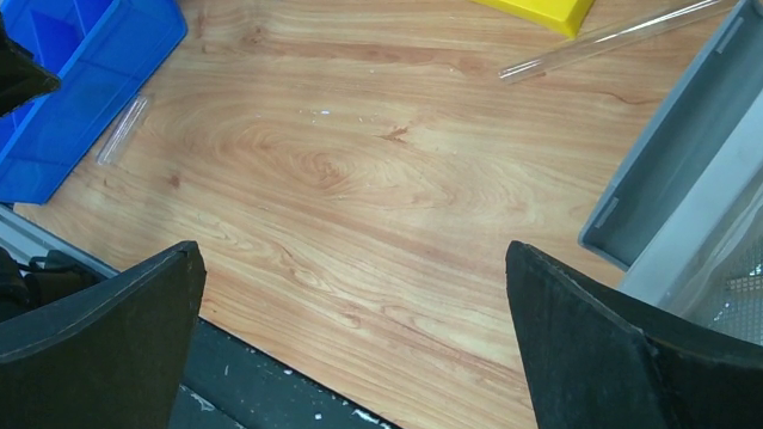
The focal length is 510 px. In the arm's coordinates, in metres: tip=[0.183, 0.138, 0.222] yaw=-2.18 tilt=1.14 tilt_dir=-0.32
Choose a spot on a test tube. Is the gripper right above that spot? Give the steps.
Test tube: at (712, 1)
Spot straight below the gripper: (529, 266)
Offset right in the image ≈ 0.113 m
Offset up in the image ≈ 0.146 m
Image right, in the arm's axes = (cos(yaw), sin(yaw)) = (cos(-2.18), sin(-2.18)) = (-0.572, -0.820)
Image up, in the arm's axes = (-sin(yaw), cos(yaw)) = (0.820, -0.572)
Move = offset right · image right + offset up · image up = 0.113 · (-0.572, -0.820) + 0.146 · (0.820, -0.572) = (0.055, -0.176) m
Goal = tip + move = (0.183, 0.138) + (0.055, -0.176) = (0.238, -0.038) m
Length of the move = √(0.055² + (-0.176)²) = 0.184 m
Lined up (within 0.02 m)? 0.184 ≥ 0.02, so no
